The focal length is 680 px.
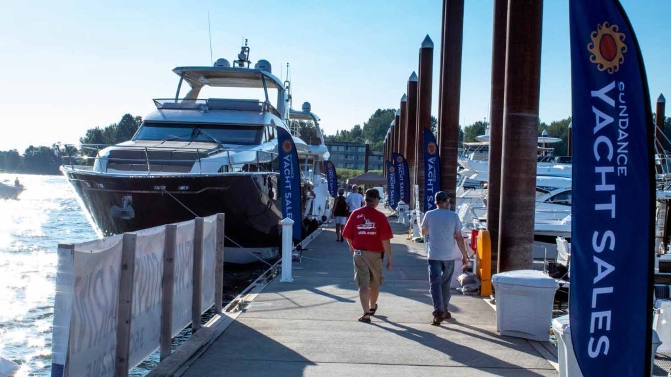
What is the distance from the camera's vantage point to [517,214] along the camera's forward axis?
9828 mm

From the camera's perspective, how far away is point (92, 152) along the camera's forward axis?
15.8 m

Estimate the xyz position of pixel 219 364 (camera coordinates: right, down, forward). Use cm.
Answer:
(-114, 172, 659)

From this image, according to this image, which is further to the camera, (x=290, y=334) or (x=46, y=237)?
(x=46, y=237)

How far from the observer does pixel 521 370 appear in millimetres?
6613

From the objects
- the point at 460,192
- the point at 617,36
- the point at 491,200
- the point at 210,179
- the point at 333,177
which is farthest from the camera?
the point at 333,177

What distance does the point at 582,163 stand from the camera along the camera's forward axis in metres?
4.25

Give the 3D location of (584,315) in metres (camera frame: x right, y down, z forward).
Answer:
(1.57, 0.81, 4.27)

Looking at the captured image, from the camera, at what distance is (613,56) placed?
13.8 ft

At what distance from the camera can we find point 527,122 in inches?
384

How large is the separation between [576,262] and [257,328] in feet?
16.0

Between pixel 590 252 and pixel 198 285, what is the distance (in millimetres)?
5087

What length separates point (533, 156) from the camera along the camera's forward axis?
9.77m

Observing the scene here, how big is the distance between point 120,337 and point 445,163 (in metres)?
14.0

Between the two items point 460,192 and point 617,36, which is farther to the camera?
point 460,192

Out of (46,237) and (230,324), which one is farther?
(46,237)

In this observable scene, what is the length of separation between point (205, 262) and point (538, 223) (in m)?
10.8

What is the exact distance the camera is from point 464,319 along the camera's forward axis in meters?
9.09

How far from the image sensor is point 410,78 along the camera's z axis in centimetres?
3488

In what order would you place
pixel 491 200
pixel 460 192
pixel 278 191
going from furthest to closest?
pixel 460 192 → pixel 278 191 → pixel 491 200

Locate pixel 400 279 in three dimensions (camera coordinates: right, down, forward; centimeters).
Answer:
(125, 175, 1291)

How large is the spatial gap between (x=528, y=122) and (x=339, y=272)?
5.59 metres

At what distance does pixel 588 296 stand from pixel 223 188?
10.9m
